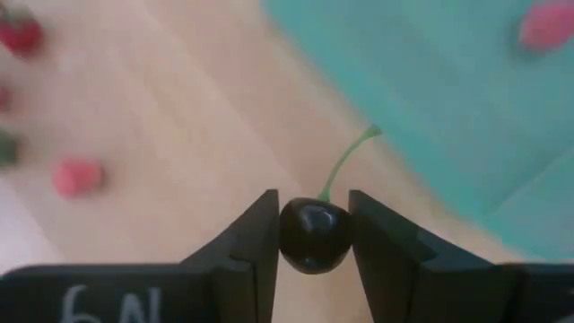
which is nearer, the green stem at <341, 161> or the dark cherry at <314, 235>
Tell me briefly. It's the dark cherry.
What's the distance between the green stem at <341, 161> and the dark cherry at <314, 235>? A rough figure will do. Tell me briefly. About 13 cm, straight-line.
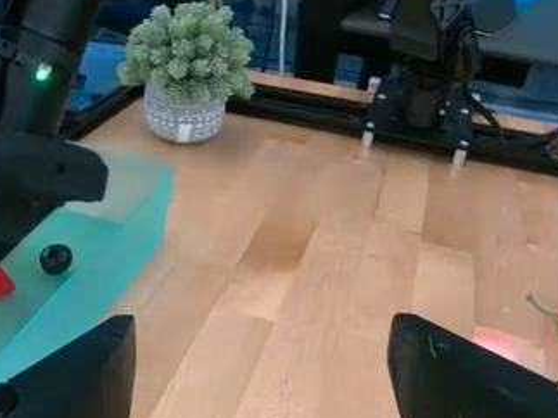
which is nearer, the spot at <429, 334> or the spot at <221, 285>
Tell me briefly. It's the spot at <429, 334>.
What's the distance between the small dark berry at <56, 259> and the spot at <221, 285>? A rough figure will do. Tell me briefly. About 13 cm, straight-line.
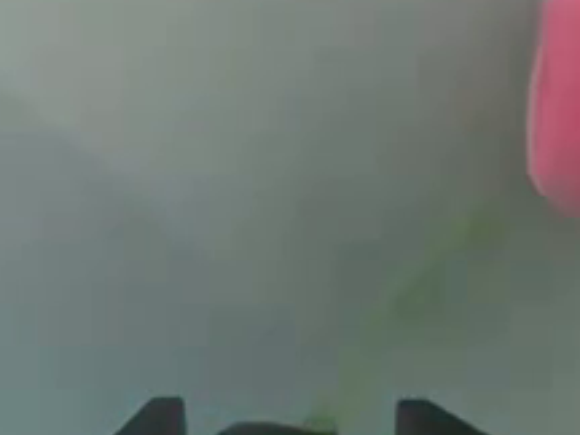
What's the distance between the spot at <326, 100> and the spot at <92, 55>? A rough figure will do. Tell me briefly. About 3 cm, straight-line.
